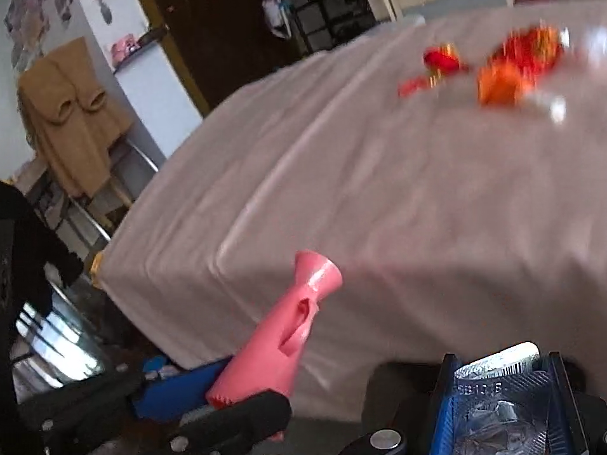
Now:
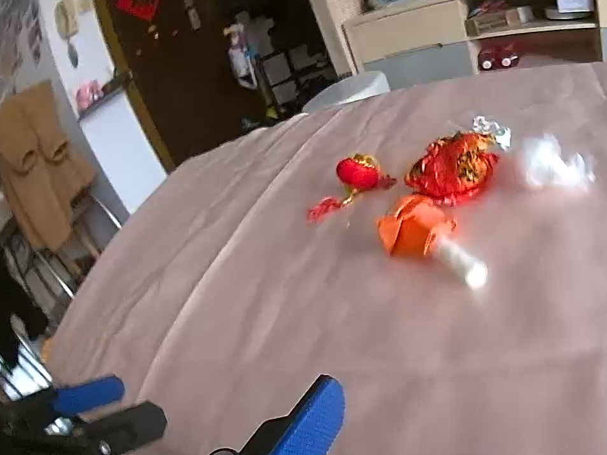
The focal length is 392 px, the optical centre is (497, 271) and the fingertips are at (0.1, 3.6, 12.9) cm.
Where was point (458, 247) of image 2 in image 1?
[540, 96]
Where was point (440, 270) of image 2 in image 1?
[526, 111]
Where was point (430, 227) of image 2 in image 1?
[516, 84]
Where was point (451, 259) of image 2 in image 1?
[535, 102]
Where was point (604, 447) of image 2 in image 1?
out of view
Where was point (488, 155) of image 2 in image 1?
[556, 44]
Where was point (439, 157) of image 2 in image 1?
[517, 42]
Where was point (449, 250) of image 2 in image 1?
[533, 98]
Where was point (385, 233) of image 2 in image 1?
[483, 84]
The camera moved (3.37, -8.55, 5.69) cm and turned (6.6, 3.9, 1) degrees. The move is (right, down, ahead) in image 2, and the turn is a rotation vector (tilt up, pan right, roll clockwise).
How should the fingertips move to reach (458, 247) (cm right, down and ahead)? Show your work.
Match in image 1: (540, 96)
Lens distortion: too large to triangulate
Depth ≈ 22.7 cm
Right of the camera = (x − centre x) × depth ÷ focal length = (458 − 497) × 22.7 ÷ 392 = -2.3 cm
Down from the camera = (y − centre y) × depth ÷ focal length = (247 − 271) × 22.7 ÷ 392 = -1.4 cm
From the fingertips = (right, down, depth) − fingertips = (-2.3, -1.4, 22.7) − (0.1, 3.6, 12.9) = (-2.4, -5.0, 9.8) cm
Between the fingers? no
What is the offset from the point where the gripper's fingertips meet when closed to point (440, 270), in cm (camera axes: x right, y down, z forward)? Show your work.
Match in image 1: (526, 111)
Lens distortion: too large to triangulate
Depth ≈ 22.6 cm
Right of the camera = (x − centre x) × depth ÷ focal length = (440 − 497) × 22.6 ÷ 392 = -3.3 cm
Down from the camera = (y − centre y) × depth ÷ focal length = (270 − 271) × 22.6 ÷ 392 = -0.1 cm
From the fingertips = (right, down, depth) − fingertips = (-3.3, -0.1, 22.6) − (0.1, 3.6, 12.9) = (-3.4, -3.7, 9.7) cm
Between the fingers? no
